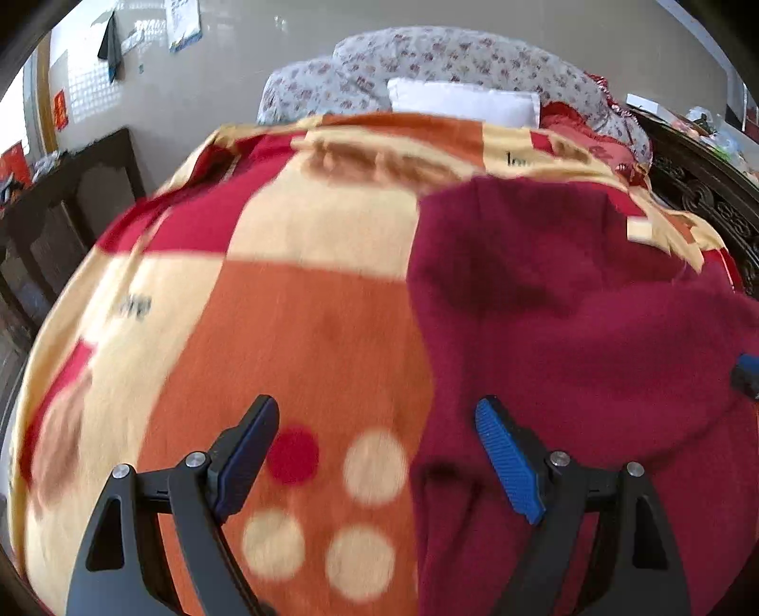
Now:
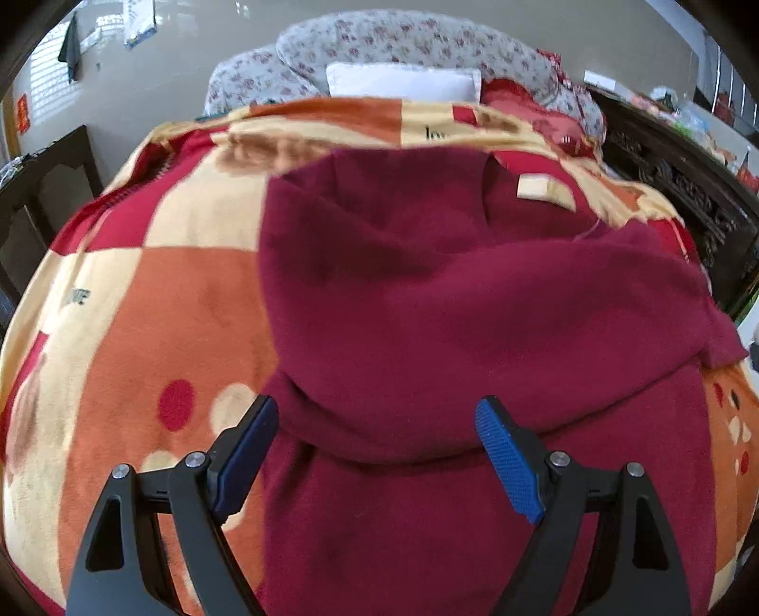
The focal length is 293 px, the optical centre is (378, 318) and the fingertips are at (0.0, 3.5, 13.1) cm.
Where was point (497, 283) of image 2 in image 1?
[629, 326]
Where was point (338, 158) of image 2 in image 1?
[482, 186]
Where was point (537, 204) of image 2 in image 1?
[643, 247]
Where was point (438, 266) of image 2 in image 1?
[572, 303]
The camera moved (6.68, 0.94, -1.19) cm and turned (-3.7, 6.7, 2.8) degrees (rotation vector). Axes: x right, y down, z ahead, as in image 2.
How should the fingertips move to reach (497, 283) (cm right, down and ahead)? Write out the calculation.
In image 1: (629, 326)
Lens distortion: too large to triangulate
Depth by eye ≈ 15.6 cm
Right of the camera ≈ 6.8 cm
Down from the camera ≈ -2.0 cm
From the fingertips = (right, down, depth) − fingertips = (6.8, -2.0, 15.6) − (0.0, 3.5, 13.1) = (6.8, -5.5, 2.5) cm
Would the fingertips close on that exact spot? no
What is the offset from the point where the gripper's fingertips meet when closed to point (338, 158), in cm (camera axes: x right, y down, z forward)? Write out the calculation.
In image 1: (482, 186)
Lens distortion: too large to triangulate
Depth by eye ≈ 16.9 cm
Right of the camera ≈ -2.6 cm
Down from the camera ≈ -10.4 cm
From the fingertips = (right, down, depth) − fingertips = (-2.6, -10.4, 16.9) − (0.0, 3.5, 13.1) = (-2.6, -13.9, 3.8) cm
Would the fingertips close on that exact spot? no
